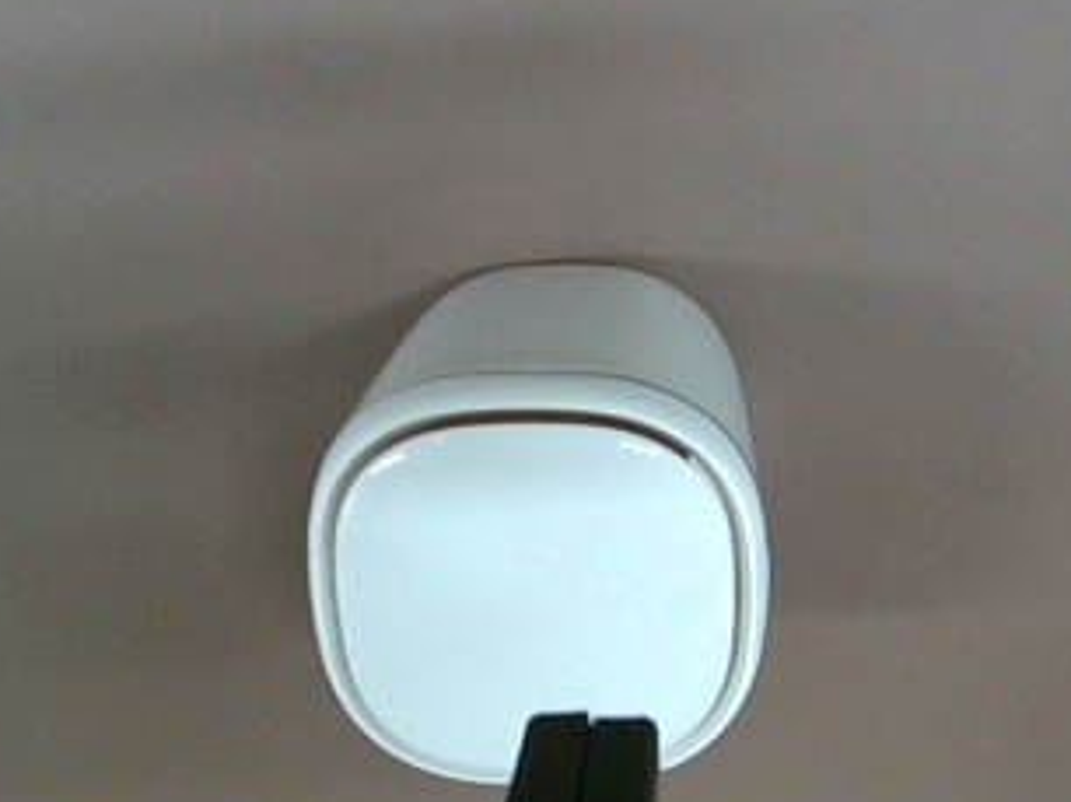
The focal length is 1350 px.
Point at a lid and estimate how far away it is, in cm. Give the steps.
Pixel: (526, 569)
Endpoints: (335, 606), (751, 588)
Size in the image = √((751 − 335)² + (606 − 588)²) = 416 px
Physical size ≈ 12.1 cm
Distance = focal length × physical size / size in the image = 1350 × 12.1 / 416 = 39.3 cm
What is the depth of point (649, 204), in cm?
49.0
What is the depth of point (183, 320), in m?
0.504
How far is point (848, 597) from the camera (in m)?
0.544
